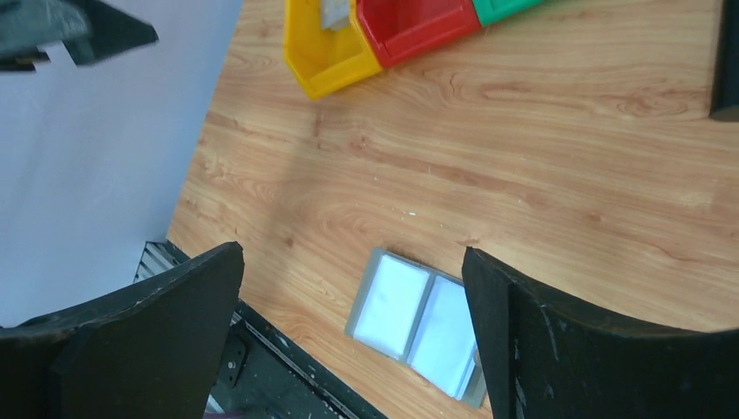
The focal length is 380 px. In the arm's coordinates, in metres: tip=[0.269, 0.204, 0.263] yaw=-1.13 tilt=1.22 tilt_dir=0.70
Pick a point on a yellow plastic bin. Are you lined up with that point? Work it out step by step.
Yellow plastic bin: at (322, 56)
Where the gripper would land if it went straight down: (516, 283)
Error right in the image ≈ -0.224 m
Error up in the image ≈ 0.325 m
Image right, in the arm's axes = (cos(yaw), sin(yaw)) = (cos(-1.13), sin(-1.13)) = (0.427, -0.904)
Image up, in the arm's axes = (-sin(yaw), cos(yaw)) = (0.904, 0.427)
Move = error right * image right + error up * image up = -0.224 * (0.427, -0.904) + 0.325 * (0.904, 0.427) = (0.198, 0.341) m
Target = tip + move = (0.269, 0.204) + (0.198, 0.341) = (0.467, 0.545) m
Length of the move = sqrt(0.198^2 + 0.341^2) = 0.394 m
Lined up (within 0.02 m)? 0.394 >= 0.02, so no
